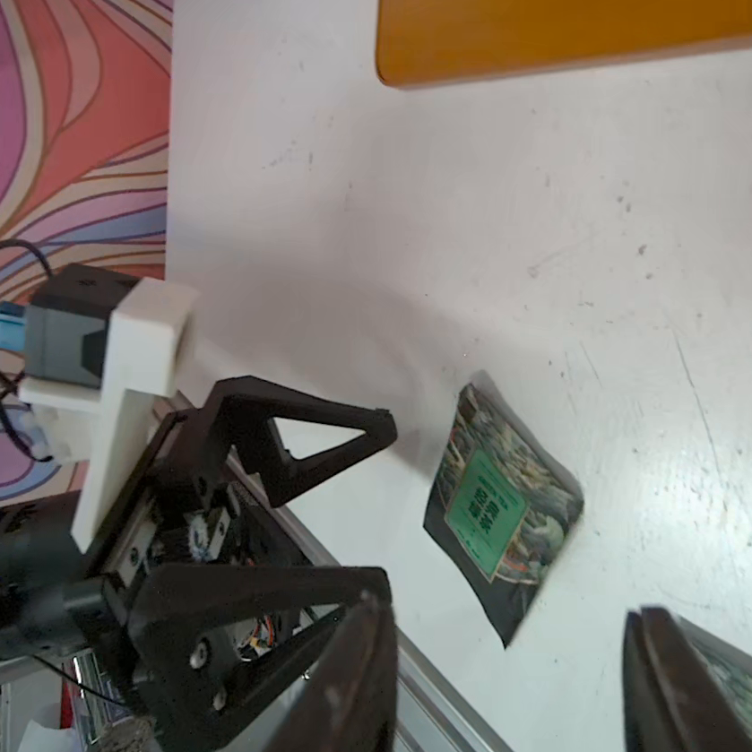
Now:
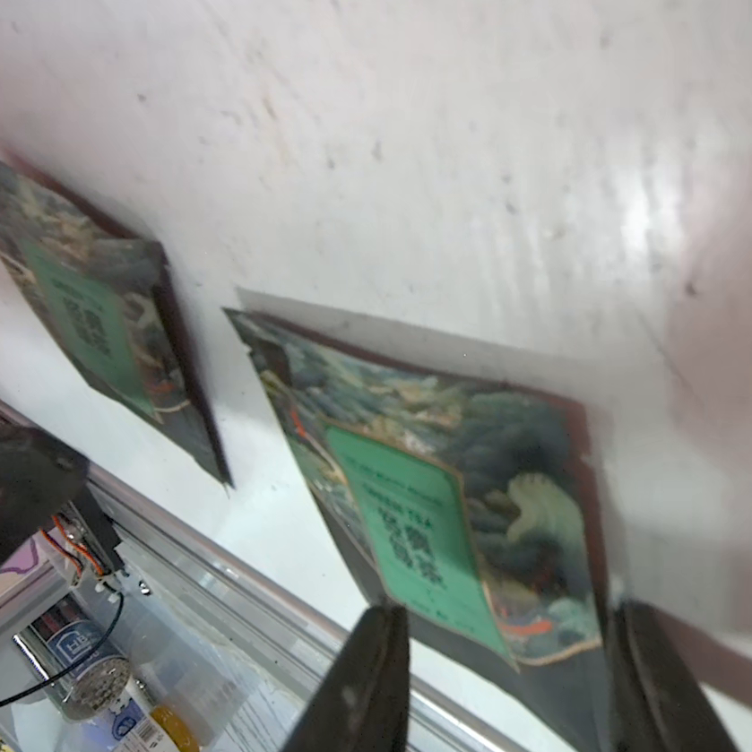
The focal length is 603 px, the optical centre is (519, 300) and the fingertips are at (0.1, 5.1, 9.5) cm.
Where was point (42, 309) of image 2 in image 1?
[449, 482]
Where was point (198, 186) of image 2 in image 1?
[643, 500]
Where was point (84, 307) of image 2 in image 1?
[491, 499]
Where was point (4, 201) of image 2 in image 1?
[491, 433]
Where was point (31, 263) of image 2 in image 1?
[470, 461]
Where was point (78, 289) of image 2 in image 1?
[496, 490]
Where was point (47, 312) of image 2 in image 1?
[452, 485]
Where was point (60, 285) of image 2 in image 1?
[483, 481]
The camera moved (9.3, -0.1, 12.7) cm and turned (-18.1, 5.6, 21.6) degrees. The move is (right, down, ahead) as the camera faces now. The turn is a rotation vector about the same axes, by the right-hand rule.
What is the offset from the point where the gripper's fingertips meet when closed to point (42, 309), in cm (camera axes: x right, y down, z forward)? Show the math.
Same point in image 1: (449, 482)
Lens distortion: small
Corrected for the turn = (449, 482) rotated by (18.1, -5.6, -21.6) degrees = (429, 315)
Shift in x = 429 − 42 = 387 px
Pixels from centre = 429 − 519 = -90 px
Depth = (focal length × move right − pixels from centre × move ahead) / shift = (603 × 9.3 − (-90) × 12.7) / 387 = (5607.9 − (-1143)) / 387 = 6750.9 / 387 = 17.4 cm
Right of the camera = (x − centre x) × depth / focal length = (42 − 519) × 17.4 / 603 = -13.8 cm
Down from the camera = (y − centre y) × depth / focal length = (309 − 300) × 17.4 / 603 = 0.3 cm
Offset = (right, down, depth) − fingertips = (-13.8, 0.3, 17.4) − (0.1, 5.1, 9.5) = (-13.9, -4.8, 7.9) cm
Would closing now pinch that exact spot? no
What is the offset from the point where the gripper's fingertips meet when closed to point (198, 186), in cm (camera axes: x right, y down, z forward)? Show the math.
Same point in image 1: (643, 500)
Lens distortion: small
Corrected for the turn = (643, 500) rotated by (18.1, -5.6, -21.6) degrees = (606, 260)
Shift in x = 606 − 198 = 408 px
Pixels from centre = 606 − 519 = 87 px
Depth = (focal length × move right − pixels from centre × move ahead) / shift = (603 × 9.3 − 87 × 12.7) / 408 = (5607.9 − 1104.9) / 408 = 4503 / 408 = 11.0 cm
Right of the camera = (x − centre x) × depth / focal length = (198 − 519) × 11.0 / 603 = -5.9 cm
Down from the camera = (y − centre y) × depth / focal length = (186 − 300) × 11.0 / 603 = -2.1 cm
Offset = (right, down, depth) − fingertips = (-5.9, -2.1, 11.0) − (0.1, 5.1, 9.5) = (-6.0, -7.2, 1.5) cm
Would closing now pinch that exact spot? no
